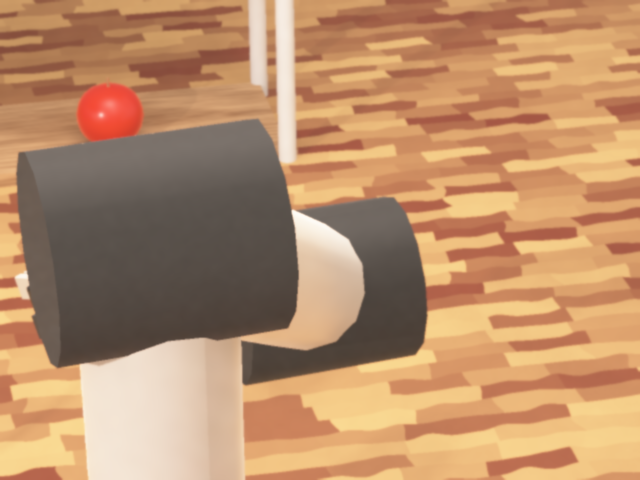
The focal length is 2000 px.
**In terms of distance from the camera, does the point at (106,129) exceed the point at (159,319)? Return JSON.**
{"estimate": true}

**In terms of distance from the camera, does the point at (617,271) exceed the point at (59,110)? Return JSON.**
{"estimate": false}

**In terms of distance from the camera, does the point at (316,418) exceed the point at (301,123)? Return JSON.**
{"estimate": false}

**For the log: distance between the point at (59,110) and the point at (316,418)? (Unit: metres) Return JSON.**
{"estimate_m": 0.64}

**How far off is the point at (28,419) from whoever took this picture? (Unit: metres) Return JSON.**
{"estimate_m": 1.65}

